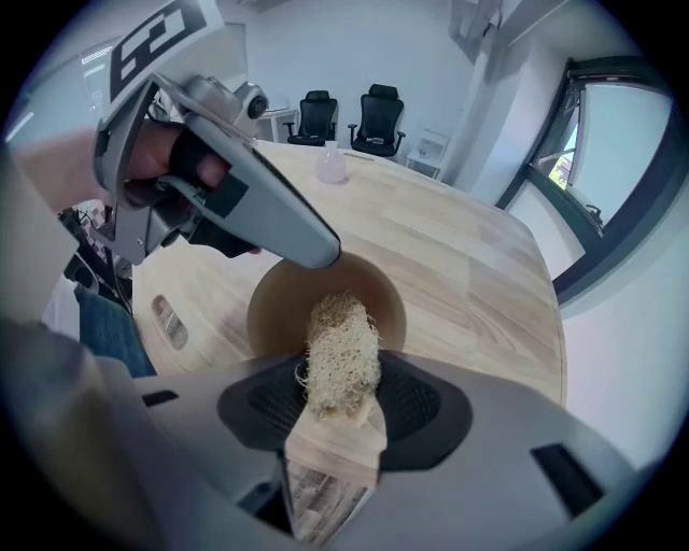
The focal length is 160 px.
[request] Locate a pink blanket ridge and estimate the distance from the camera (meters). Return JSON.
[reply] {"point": null, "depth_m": null}
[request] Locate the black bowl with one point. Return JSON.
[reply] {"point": null}
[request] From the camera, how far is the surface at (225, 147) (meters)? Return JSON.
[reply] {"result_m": 0.045}
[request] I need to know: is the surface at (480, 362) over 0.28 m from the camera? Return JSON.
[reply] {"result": false}
